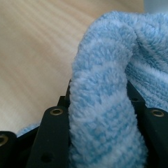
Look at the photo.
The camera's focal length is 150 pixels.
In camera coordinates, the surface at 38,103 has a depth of 13.0 centimetres.
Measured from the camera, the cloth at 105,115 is 6.8 centimetres away.
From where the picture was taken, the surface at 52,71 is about 14.1 centimetres away.
